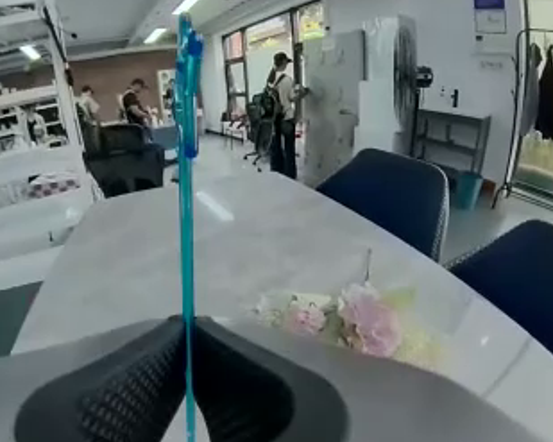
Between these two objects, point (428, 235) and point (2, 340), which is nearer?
point (428, 235)

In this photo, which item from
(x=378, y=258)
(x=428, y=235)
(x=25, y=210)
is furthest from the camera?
(x=25, y=210)

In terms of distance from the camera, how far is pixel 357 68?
3048mm

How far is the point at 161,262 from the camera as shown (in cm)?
49.0

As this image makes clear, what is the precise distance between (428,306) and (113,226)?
678 millimetres

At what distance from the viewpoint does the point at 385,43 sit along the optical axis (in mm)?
2756

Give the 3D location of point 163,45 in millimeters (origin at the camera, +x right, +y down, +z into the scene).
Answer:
(-1944, -3308, 4108)

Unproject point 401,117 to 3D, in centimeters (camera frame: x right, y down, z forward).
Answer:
(123.4, -93.8, 251.5)

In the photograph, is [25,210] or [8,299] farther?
[25,210]

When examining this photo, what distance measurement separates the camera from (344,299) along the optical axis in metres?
0.314

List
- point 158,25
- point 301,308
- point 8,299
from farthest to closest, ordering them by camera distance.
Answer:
point 158,25
point 8,299
point 301,308

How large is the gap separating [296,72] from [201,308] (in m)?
5.187

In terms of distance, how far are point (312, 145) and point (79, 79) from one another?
448.3 centimetres

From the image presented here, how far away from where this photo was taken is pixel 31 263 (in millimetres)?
1700

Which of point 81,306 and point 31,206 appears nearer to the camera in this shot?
point 81,306

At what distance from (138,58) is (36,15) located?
3957 mm

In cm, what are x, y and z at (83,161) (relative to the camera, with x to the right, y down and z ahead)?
(-111.8, -33.3, 128.6)

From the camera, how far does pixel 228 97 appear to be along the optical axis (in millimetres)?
5207

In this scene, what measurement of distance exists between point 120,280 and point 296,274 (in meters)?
0.314

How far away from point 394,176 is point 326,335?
0.588 meters

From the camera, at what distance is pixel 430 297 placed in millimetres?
434

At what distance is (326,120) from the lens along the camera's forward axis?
3651 mm

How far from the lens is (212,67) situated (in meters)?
4.984
